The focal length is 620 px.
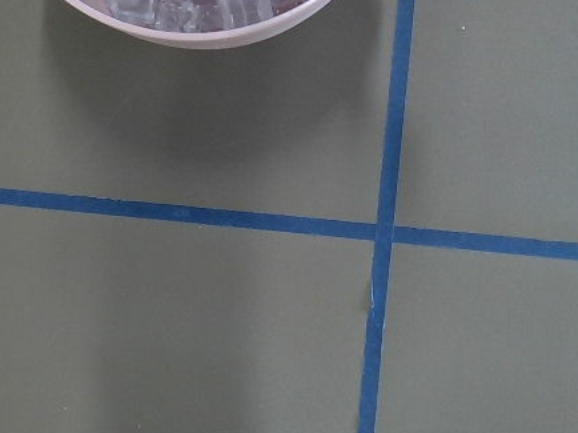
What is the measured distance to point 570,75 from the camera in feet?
1.21

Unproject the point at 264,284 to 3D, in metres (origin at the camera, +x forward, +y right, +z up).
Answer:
(0.367, -0.015, -0.040)

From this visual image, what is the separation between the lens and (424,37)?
0.37 meters

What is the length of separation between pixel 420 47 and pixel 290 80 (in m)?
0.08

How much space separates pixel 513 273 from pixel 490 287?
0.01m

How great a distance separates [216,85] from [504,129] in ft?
0.56

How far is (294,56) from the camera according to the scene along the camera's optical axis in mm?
370

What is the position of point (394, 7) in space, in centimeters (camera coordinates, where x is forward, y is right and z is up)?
(37.0, 6.3, 12.5)

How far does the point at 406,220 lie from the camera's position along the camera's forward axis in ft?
1.21

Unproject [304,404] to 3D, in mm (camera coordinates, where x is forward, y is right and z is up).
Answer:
(365, 9, -110)

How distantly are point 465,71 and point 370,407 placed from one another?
20.5 cm

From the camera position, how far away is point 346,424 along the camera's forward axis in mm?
365

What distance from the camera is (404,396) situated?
0.36 m

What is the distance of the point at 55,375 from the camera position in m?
0.36

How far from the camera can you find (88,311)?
0.37 m

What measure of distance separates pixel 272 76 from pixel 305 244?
4.05 inches

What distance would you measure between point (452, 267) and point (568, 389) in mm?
95

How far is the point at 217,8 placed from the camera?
12.44 inches
